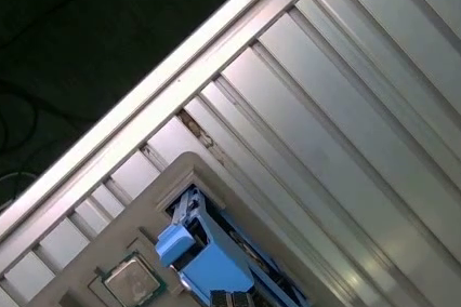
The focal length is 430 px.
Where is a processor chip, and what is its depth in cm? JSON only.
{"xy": [131, 282], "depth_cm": 32.7}
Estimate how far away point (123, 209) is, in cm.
34.3
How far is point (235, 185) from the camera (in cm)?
34.5
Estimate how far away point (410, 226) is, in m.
0.347
